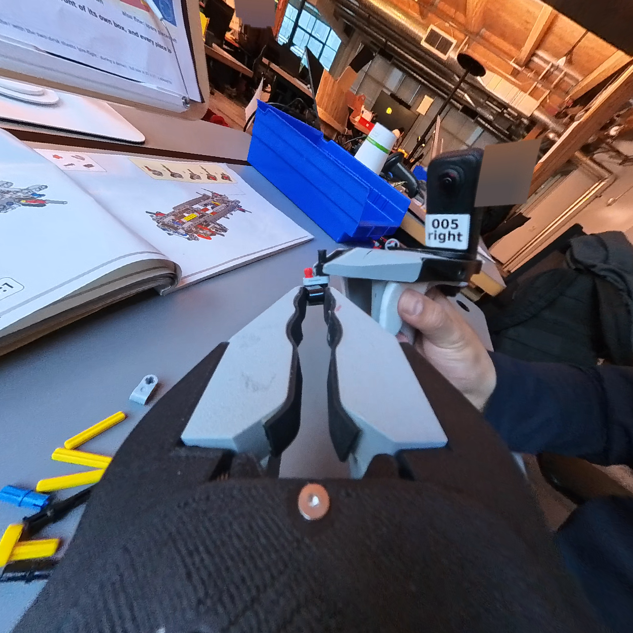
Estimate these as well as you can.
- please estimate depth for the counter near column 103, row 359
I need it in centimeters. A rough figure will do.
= 15
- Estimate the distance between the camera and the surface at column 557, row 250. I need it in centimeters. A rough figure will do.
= 118
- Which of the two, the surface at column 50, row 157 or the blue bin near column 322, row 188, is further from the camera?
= blue bin near column 322, row 188
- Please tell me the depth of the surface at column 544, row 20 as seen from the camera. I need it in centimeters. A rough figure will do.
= 391
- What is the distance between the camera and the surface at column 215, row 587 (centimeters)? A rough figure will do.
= 4
